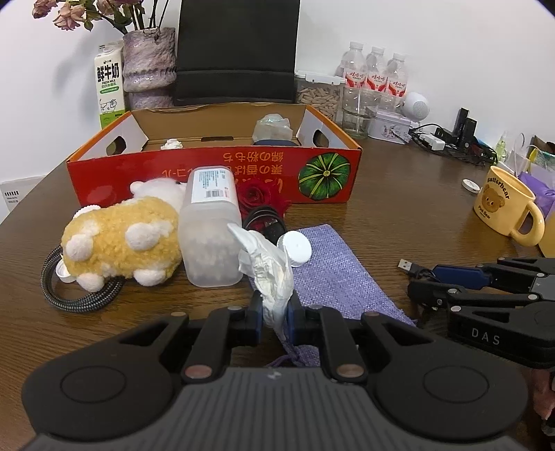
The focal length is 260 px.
**Question:** is the spot at (360, 326) behind the spot at (105, 62) depth-wise
**Answer:** nope

**Question:** Is the spot at (492, 307) farther from the camera than the spot at (280, 73)?
**Answer:** nope

**Question:** What depth would a depth sensor at the camera report for the spot at (444, 70)?
**Answer:** 53.0 cm

